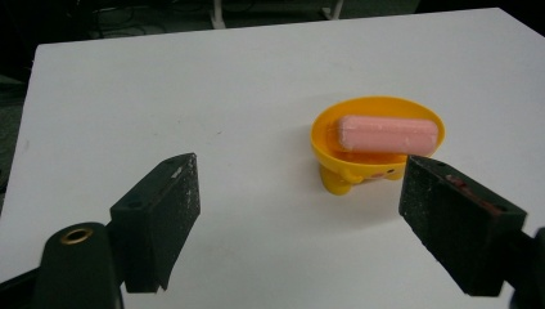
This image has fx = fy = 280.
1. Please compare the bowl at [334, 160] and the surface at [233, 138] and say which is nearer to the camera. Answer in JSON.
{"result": "bowl at [334, 160]"}
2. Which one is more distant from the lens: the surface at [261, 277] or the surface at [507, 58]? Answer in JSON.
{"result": "surface at [507, 58]"}
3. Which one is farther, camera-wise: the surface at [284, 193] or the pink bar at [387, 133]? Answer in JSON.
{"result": "surface at [284, 193]"}
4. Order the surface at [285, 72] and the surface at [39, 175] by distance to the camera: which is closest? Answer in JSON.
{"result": "surface at [39, 175]"}
